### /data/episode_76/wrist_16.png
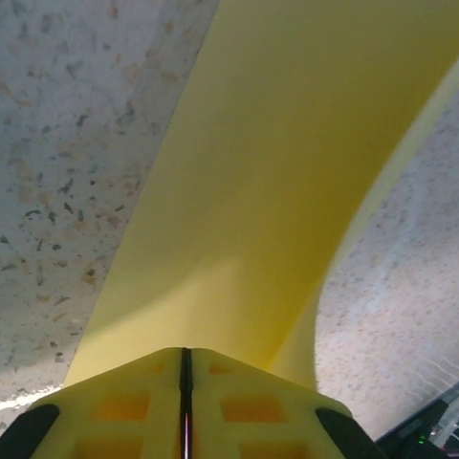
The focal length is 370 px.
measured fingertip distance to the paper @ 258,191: 5.4 cm
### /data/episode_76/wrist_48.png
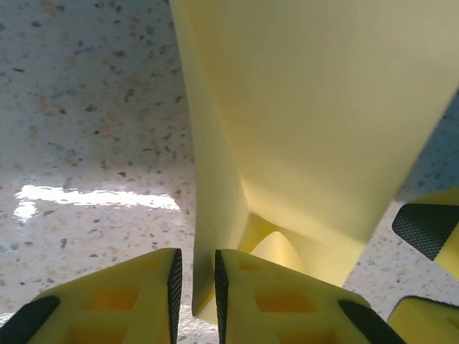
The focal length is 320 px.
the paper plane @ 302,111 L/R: right
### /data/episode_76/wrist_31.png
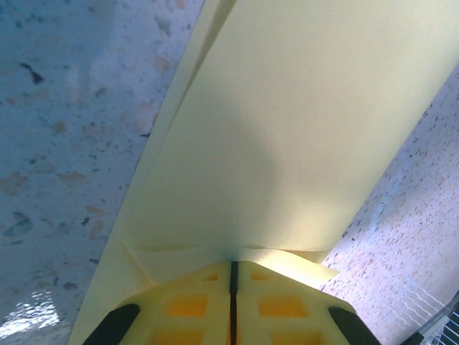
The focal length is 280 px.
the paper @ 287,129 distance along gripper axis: 0.8 cm
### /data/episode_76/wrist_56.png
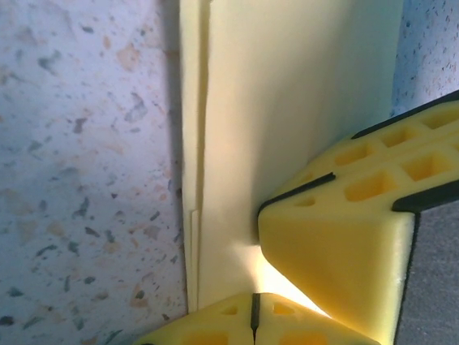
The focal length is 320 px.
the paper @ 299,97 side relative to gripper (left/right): right
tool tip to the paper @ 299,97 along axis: 2.1 cm
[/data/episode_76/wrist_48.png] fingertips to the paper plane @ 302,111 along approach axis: 5.4 cm
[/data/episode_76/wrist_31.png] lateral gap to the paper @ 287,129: right: 1.5 cm
